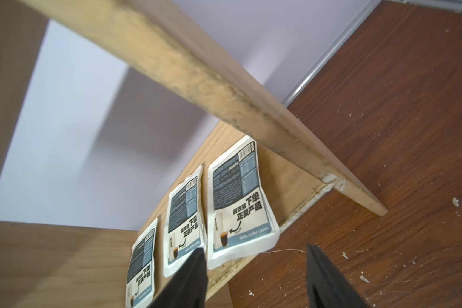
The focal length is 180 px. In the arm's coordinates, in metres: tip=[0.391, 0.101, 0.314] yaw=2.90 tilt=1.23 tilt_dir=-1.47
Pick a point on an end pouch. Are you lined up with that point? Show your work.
End pouch: pixel (241, 204)
Spot straight below the gripper: (385, 285)
Error right in the picture ≈ -0.059 m
Error up in the picture ≈ 0.059 m
Picture right, in the arm's axes = (cos(yaw), sin(yaw)) = (cos(2.90), sin(2.90)) = (-0.971, 0.239)
Picture up, in the arm's axes = (-sin(yaw), cos(yaw)) = (-0.239, -0.971)
Move = error right × picture right + error up × picture up = -0.059 × (-0.971, 0.239) + 0.059 × (-0.239, -0.971) = (0.043, -0.071) m
Goal = tip + move = (0.391, 0.101) + (0.043, -0.071) = (0.434, 0.030) m
Distance to move = √(0.043² + (-0.071)²) = 0.083 m
Lined up (within 0.02 m)? 0.083 ≥ 0.02, so no
